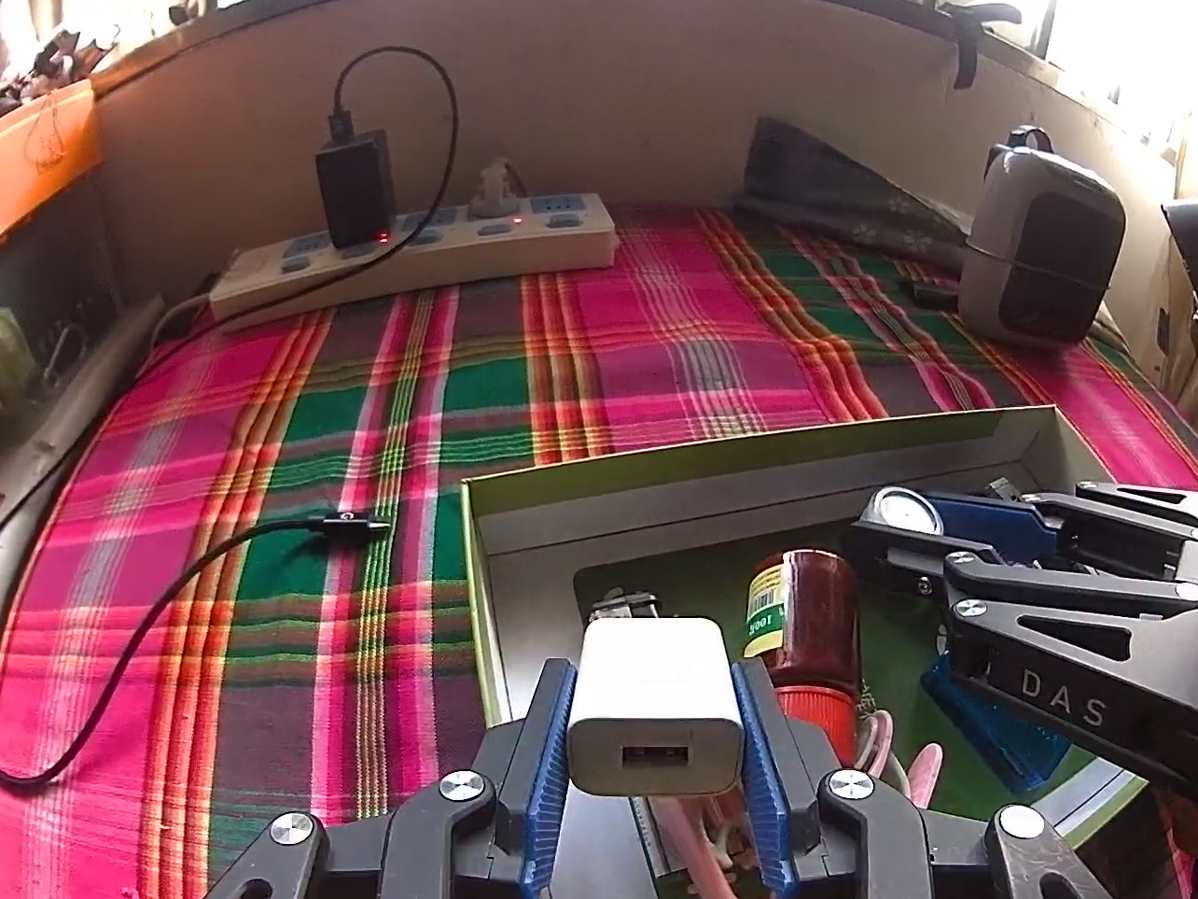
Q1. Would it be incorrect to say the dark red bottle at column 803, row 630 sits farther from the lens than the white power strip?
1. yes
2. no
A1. 1. yes

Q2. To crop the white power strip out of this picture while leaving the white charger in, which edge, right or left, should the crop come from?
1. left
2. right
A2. 1. left

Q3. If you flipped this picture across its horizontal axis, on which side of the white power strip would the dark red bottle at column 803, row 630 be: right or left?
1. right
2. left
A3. 1. right

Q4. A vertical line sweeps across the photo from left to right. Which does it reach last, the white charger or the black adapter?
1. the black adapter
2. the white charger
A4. 2. the white charger

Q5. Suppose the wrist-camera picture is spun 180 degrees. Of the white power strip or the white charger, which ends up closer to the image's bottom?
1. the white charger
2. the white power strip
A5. 2. the white power strip

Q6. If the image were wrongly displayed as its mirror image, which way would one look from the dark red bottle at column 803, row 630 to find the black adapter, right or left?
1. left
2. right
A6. 2. right

